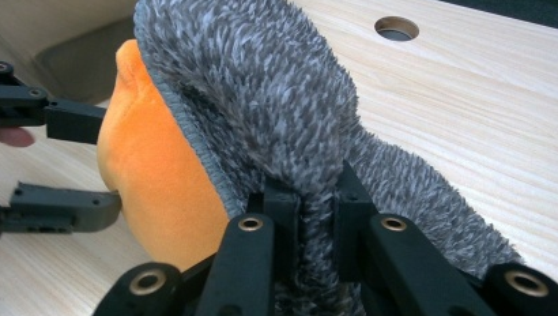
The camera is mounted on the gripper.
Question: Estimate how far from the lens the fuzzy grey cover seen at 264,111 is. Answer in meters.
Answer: 0.083 meters from the camera.

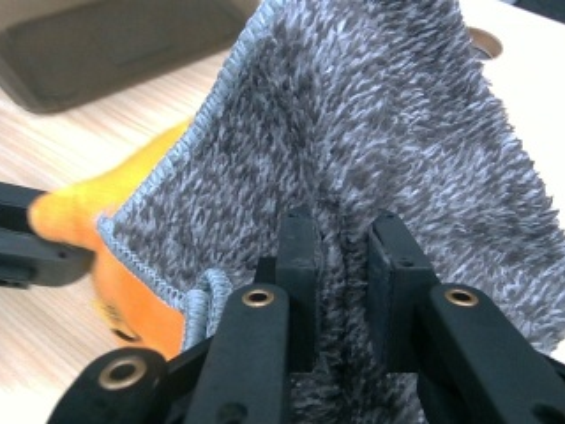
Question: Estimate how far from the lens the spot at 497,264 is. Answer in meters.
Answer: 0.124 meters from the camera.

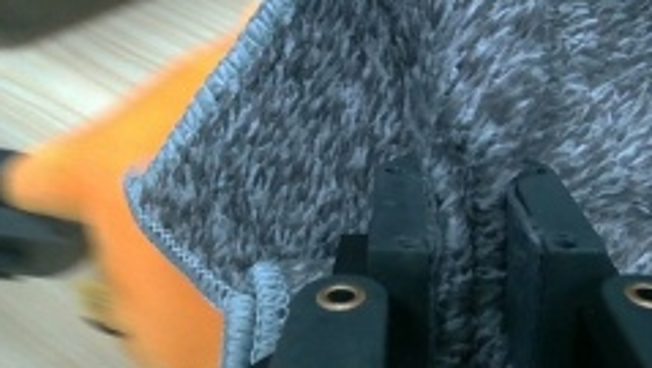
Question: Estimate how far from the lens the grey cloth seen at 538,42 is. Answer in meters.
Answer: 0.092 meters from the camera.

